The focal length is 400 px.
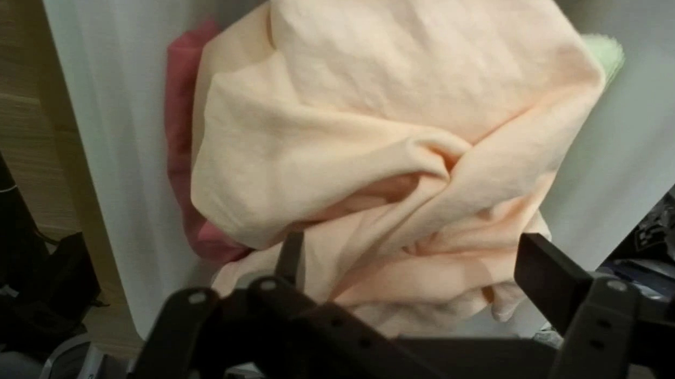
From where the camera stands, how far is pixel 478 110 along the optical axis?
16.8 centimetres

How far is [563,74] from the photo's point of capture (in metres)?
0.161

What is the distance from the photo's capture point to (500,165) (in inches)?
6.25

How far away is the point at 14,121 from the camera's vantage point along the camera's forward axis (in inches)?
24.67

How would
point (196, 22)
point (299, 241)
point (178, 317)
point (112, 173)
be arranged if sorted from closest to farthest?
point (178, 317), point (299, 241), point (112, 173), point (196, 22)

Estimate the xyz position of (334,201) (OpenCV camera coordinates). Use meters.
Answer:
(-0.001, 0.005, 0.179)

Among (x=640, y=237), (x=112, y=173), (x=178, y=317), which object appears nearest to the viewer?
(x=178, y=317)

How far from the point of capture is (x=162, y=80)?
0.220 metres

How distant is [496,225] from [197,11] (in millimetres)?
201

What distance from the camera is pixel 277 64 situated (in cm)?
18.3

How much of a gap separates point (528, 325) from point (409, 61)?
0.184 m

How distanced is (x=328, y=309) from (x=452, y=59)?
0.386 ft

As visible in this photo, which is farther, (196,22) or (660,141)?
(196,22)

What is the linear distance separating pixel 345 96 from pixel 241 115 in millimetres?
50

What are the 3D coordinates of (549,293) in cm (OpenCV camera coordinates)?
(7.3, 3.6, 13.6)

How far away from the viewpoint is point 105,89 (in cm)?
17.9

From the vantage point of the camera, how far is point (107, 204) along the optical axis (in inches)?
8.47

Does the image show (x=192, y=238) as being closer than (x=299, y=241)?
No

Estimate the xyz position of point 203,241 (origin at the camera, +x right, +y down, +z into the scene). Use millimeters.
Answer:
(-85, 33, 251)

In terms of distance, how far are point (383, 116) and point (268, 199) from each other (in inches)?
2.58

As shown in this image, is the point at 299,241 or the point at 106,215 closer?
the point at 299,241

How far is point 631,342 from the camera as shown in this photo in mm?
86

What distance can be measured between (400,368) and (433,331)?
150mm
